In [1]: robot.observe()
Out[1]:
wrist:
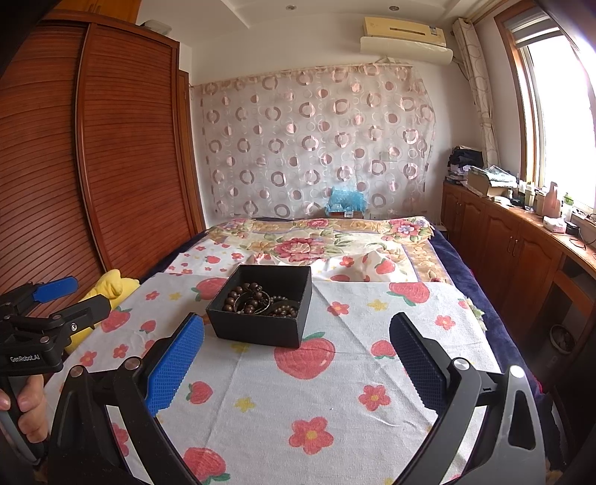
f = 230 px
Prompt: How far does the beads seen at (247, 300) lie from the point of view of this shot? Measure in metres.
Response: 0.358m.

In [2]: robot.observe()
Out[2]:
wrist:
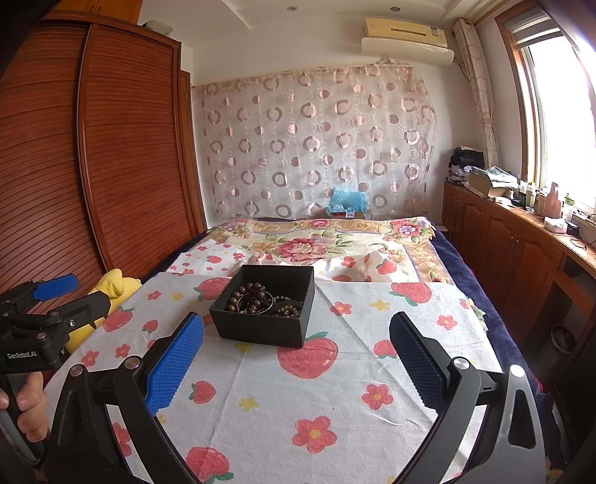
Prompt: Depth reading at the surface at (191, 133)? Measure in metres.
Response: 1.931m.

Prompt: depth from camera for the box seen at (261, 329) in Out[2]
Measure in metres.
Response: 0.285m.

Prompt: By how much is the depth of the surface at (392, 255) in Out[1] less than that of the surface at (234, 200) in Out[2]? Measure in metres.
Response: 1.215m.

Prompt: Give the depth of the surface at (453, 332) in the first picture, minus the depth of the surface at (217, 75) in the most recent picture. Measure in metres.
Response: -1.465m.

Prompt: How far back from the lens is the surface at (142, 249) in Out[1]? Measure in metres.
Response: 0.965m.

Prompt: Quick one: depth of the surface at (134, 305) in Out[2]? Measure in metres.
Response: 0.389m.

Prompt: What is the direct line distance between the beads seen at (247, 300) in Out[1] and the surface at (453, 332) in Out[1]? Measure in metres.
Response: 0.327m.

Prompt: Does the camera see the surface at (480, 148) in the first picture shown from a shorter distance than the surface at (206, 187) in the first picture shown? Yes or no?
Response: Yes.

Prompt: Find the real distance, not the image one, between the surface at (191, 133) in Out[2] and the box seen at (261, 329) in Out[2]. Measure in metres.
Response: 2.334m.

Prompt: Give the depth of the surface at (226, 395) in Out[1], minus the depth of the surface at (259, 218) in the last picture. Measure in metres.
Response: -1.407m.

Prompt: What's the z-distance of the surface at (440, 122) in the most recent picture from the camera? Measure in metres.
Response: 1.583m.

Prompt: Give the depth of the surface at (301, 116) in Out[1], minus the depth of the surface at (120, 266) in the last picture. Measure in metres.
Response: 1.013m.

